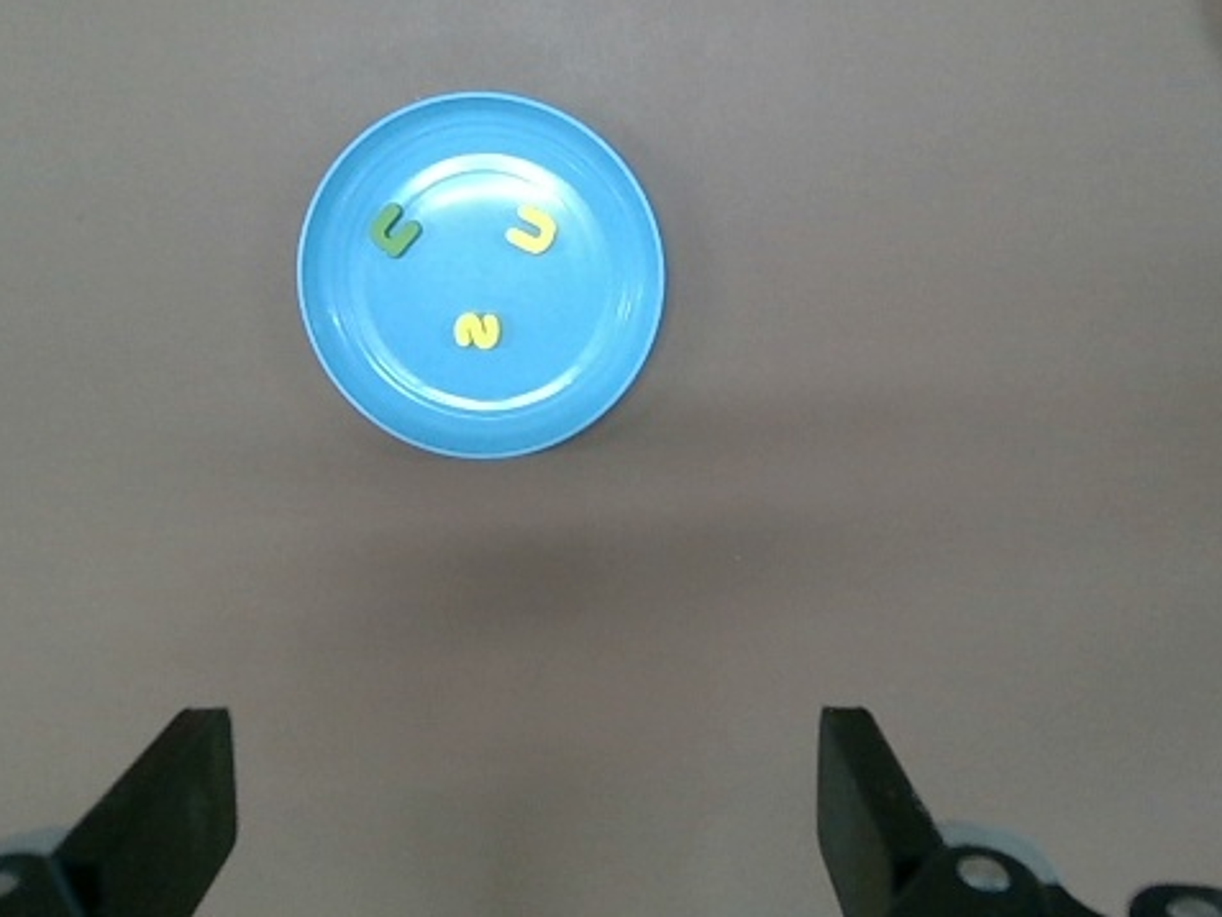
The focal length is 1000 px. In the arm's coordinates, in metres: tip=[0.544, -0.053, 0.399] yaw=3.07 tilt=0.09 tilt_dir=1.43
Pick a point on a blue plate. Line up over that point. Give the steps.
Blue plate: at (477, 242)
Spot straight below the gripper: (578, 340)
Gap right in the image ≈ -0.054 m
Gap up in the image ≈ 0.055 m
Image right, in the arm's axes = (cos(yaw), sin(yaw)) = (cos(3.07), sin(3.07)) = (-0.997, 0.072)
Image up, in the arm's axes = (-sin(yaw), cos(yaw)) = (-0.072, -0.997)
Move = gap right × image right + gap up × image up = -0.054 × (-0.997, 0.072) + 0.055 × (-0.072, -0.997) = (0.050, -0.059) m
Goal = tip + move = (0.544, -0.053) + (0.050, -0.059) = (0.594, -0.112) m
Length of the move = √(0.050² + (-0.059)²) = 0.077 m
Already lined up (within 0.02 m)? 0.077 ≥ 0.02, so no
